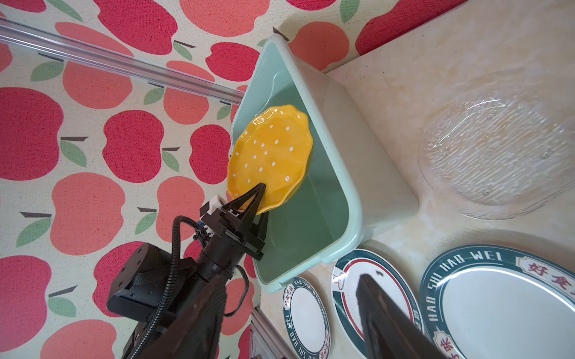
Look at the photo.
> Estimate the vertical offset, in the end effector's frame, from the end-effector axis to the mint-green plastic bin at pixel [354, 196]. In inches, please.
The up/down move of the end effector in its own frame that lines it up with the mint-green plastic bin at pixel [354, 196] is 1.0 inches down.
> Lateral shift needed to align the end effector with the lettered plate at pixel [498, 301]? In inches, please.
About 9.9 inches right.
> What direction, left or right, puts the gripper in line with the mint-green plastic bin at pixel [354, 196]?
Right.
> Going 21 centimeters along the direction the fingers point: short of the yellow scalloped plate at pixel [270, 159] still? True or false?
true
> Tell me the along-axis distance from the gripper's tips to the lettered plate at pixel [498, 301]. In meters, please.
0.084 meters or so.
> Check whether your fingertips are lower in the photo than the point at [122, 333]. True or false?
False.
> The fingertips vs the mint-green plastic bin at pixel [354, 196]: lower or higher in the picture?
In the picture, the fingertips appear lower than the mint-green plastic bin at pixel [354, 196].
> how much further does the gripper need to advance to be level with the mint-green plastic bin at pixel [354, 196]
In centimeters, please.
10.8 centimeters or so.
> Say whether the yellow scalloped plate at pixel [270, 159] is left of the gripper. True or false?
true
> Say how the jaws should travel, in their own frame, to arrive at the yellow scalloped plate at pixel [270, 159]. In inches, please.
Move 1.3 inches left, 2.3 inches down and 10.9 inches forward.
